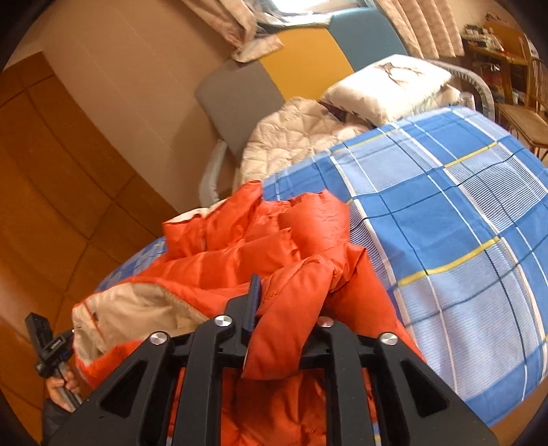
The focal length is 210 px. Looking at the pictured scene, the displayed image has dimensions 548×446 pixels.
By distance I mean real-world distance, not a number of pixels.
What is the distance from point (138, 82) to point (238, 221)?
1449mm

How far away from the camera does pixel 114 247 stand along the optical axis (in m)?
1.141

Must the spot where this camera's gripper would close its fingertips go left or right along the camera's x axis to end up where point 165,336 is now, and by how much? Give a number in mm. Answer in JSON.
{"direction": "left", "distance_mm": 42}

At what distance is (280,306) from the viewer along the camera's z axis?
80 millimetres

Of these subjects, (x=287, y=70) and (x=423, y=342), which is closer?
(x=423, y=342)

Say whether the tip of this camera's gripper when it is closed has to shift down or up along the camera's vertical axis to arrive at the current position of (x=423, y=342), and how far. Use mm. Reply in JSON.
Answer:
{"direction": "down", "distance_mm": 72}

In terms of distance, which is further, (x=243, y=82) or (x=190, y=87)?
(x=190, y=87)

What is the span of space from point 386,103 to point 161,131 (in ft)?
4.722

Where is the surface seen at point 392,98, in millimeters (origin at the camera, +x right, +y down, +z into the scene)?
(372, -409, 500)

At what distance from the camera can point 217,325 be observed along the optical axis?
0.076 m

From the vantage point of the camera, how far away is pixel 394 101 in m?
0.497

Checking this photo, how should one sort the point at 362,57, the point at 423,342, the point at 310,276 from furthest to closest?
the point at 362,57, the point at 423,342, the point at 310,276

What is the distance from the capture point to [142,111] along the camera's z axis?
113.5cm

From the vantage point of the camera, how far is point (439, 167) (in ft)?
0.849

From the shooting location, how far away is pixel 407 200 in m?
0.263

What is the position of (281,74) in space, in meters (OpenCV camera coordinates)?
(0.034, -0.720, 0.804)

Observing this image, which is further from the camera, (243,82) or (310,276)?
(243,82)

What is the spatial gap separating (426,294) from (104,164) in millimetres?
1863

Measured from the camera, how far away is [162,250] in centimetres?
57.7

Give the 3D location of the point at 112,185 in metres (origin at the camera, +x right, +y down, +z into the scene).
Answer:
(-1.214, -0.326, 1.229)

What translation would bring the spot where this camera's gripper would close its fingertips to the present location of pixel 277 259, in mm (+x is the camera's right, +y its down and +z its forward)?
(2, -5, 90)

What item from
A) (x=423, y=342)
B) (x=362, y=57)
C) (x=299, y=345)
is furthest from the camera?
(x=362, y=57)

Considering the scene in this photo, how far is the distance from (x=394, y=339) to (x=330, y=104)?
869mm

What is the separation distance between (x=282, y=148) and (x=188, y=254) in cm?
61.0

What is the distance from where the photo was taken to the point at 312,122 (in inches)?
31.09

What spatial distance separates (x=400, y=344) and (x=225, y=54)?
1408mm

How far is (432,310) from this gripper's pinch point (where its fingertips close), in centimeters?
16.8
